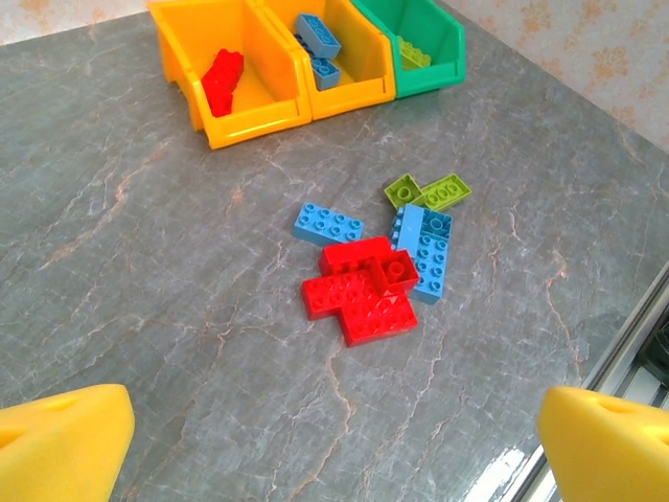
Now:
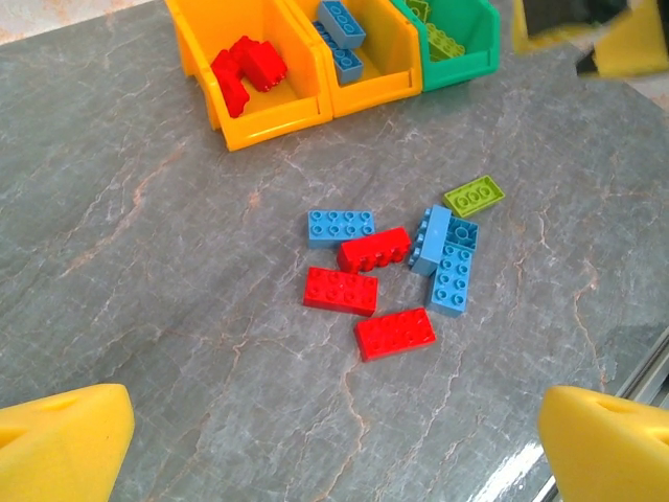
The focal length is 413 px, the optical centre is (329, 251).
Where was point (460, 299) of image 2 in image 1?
[437, 285]
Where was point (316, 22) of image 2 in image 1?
[295, 34]
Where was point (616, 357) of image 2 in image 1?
[588, 338]
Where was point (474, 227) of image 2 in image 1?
[448, 219]
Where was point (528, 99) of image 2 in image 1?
[494, 108]
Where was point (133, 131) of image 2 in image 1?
[115, 132]
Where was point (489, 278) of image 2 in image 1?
[466, 268]
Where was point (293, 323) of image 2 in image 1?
[277, 311]
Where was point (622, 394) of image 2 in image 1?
[596, 374]
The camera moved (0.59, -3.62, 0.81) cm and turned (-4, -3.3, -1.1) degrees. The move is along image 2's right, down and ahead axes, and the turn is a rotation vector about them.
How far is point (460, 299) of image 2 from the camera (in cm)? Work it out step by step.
Match in image 1: (437, 285)
Lens distortion: small
Corrected for the turn = (437, 285) rotated by (4, 3.3, 1.1) degrees = (462, 259)
Parallax in y = 259 - 299 = -40 px
Pixels from centre = 259 - 251 = 8 px
Depth = (focal length · move down - pixels from centre · move ahead) / parallax = (413 · (-3.62) - 8 · 0.81) / (-40) = (-1495.06 - 6.48) / (-40) = -1501.54 / (-40) = 37.5 cm
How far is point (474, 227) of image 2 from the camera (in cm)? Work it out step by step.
Match in image 1: (448, 219)
Lens distortion: small
Corrected for the turn = (448, 219) rotated by (4, 3.3, 1.1) degrees = (476, 191)
Parallax in y = 191 - 227 = -36 px
Pixels from centre = 191 - 251 = -60 px
Depth = (focal length · move down - pixels from centre · move ahead) / parallax = (413 · (-3.62) - (-60) · 0.81) / (-36) = (-1495.06 - (-48.6)) / (-36) = -1446.46 / (-36) = 40.2 cm
